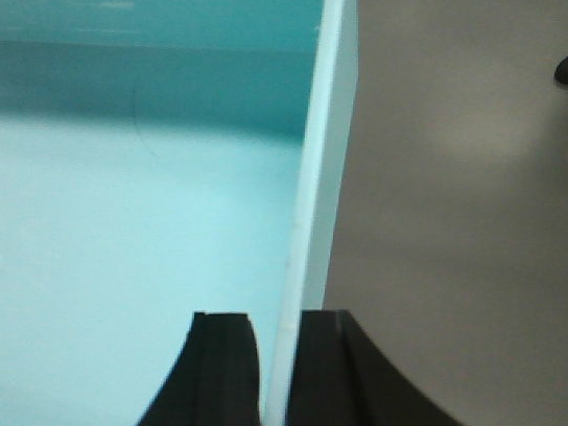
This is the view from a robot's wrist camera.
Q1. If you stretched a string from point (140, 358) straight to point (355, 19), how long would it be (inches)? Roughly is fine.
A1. They're about 6 inches apart.

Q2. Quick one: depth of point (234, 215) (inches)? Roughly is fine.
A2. 8 inches, roughly.

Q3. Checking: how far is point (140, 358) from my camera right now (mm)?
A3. Maybe 225 millimeters.

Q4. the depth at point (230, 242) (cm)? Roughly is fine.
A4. Estimated at 21 centimeters.

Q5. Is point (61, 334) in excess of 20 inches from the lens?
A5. No

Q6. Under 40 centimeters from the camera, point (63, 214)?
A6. Yes

